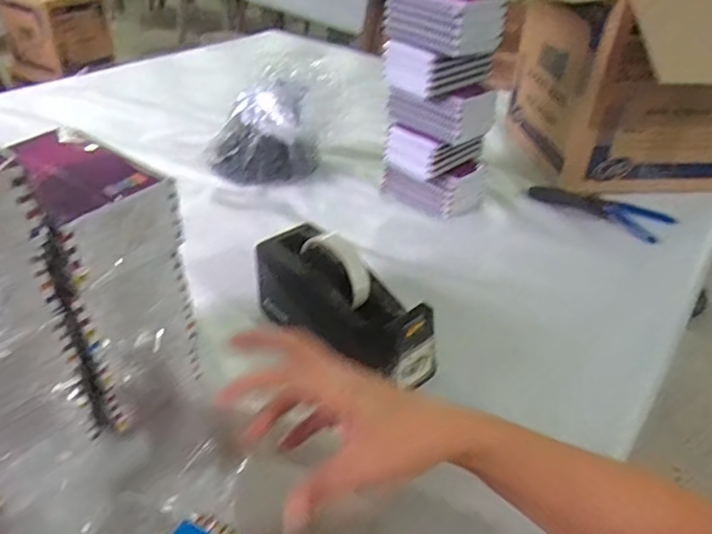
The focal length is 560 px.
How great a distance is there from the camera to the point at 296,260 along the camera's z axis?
22.16 inches

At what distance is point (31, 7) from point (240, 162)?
1597mm

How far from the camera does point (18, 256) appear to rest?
1.072ft

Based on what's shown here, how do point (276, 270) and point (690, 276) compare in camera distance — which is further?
point (690, 276)

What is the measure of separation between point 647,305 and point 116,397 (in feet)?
2.165

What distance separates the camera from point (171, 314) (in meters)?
0.472

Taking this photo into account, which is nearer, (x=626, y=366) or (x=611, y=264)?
(x=626, y=366)

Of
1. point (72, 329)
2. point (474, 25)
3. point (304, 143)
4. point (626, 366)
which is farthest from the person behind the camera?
point (304, 143)

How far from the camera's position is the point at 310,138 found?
85.9 cm

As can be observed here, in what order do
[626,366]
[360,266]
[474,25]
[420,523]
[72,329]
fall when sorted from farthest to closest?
[474,25] → [626,366] → [360,266] → [420,523] → [72,329]

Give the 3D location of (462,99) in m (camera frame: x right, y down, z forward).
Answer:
(0.136, -0.214, 0.709)

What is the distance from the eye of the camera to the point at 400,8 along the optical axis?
709mm

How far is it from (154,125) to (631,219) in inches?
34.16

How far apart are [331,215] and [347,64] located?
0.719 metres

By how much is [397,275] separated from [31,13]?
1.896 meters

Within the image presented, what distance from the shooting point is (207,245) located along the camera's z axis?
29.65 inches

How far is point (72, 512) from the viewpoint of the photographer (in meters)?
0.430

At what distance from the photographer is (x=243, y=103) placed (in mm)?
798

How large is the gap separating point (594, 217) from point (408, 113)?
0.303 m

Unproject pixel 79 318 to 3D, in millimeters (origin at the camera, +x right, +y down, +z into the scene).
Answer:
(-194, 36, 391)

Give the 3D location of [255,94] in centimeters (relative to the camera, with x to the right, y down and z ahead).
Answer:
(-14.0, -24.1, 77.8)

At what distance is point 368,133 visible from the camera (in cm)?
138.4

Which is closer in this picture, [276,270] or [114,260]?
[114,260]
